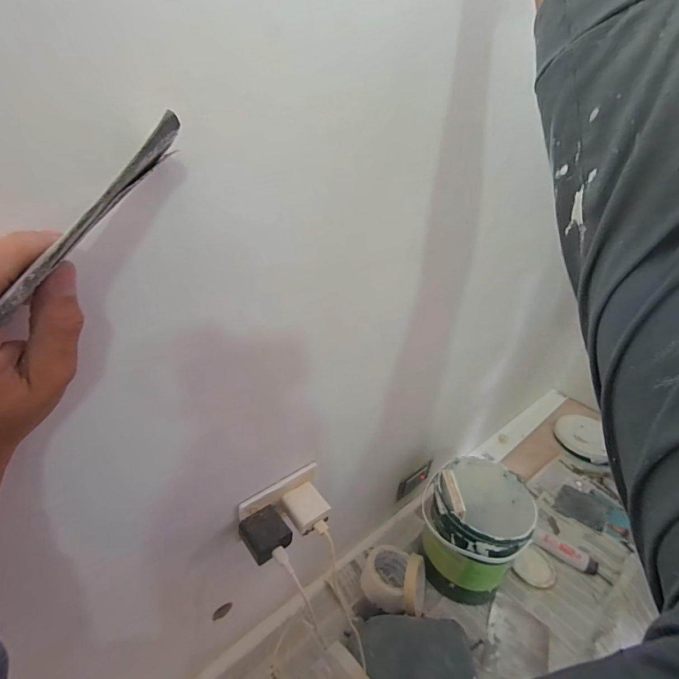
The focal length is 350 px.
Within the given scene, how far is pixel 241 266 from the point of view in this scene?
1.083 ft

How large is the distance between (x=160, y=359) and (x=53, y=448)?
0.335ft

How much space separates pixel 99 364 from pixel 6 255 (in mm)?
121

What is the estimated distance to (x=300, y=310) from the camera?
0.39 meters

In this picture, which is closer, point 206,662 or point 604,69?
point 604,69

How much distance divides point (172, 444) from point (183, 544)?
0.15 m

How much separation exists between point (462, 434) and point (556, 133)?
79.7cm

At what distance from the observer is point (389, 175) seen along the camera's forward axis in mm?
378

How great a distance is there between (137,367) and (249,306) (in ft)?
0.36

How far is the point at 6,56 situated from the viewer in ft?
1.15

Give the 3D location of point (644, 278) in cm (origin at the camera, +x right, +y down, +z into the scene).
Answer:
(16.4, -3.3, 19.1)

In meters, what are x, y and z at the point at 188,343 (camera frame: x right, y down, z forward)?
(-0.129, 0.003, 0.302)

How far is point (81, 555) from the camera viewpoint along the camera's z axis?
33.1 centimetres

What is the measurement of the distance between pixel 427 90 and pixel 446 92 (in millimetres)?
29

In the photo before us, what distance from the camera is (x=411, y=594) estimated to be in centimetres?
62.1

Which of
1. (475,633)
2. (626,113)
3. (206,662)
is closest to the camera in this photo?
(626,113)

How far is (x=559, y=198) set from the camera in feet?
0.81

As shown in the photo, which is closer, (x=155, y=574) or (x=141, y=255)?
(x=141, y=255)

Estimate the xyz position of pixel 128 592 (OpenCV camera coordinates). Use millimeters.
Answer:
(-232, 278, 390)

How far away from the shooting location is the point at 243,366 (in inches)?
14.16

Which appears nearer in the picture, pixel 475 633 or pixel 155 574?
pixel 155 574

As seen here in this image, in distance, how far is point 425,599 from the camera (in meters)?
0.69

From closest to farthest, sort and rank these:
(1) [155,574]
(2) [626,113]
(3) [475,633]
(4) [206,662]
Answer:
(2) [626,113] → (1) [155,574] → (4) [206,662] → (3) [475,633]
